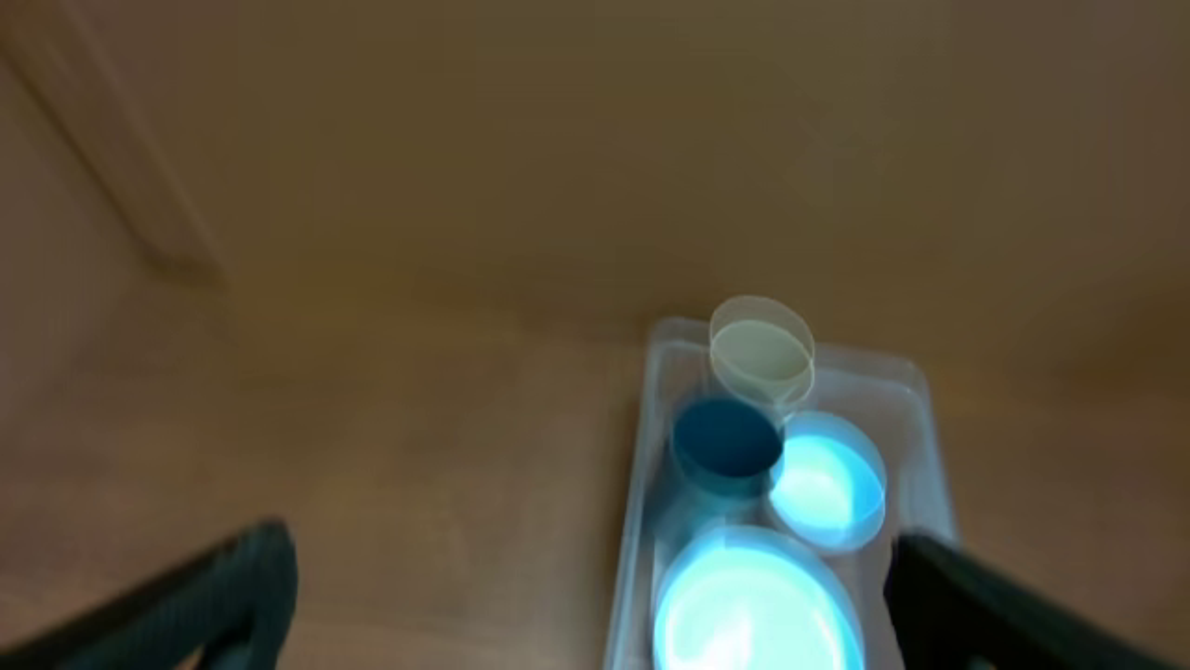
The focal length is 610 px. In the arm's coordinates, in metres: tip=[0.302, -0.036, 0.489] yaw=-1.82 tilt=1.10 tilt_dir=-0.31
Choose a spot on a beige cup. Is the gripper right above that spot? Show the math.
Beige cup: at (763, 341)
Going straight down, the gripper lands: below the picture
Gap right in the picture ≈ 0.175 m
Gap up in the picture ≈ 0.276 m
Picture right, in the arm's axes = (cos(yaw), sin(yaw)) = (cos(-1.82), sin(-1.82)) = (-0.247, -0.969)
Picture up, in the arm's axes = (-sin(yaw), cos(yaw)) = (0.969, -0.247)
Move = gap right × picture right + gap up × picture up = 0.175 × (-0.247, -0.969) + 0.276 × (0.969, -0.247) = (0.224, -0.238) m
New position = tip + move = (0.302, -0.036) + (0.224, -0.238) = (0.526, -0.274) m
Length of the move = √(0.224² + (-0.238)²) = 0.327 m
Lined up (within 0.02 m)? 0.327 ≥ 0.02, so no
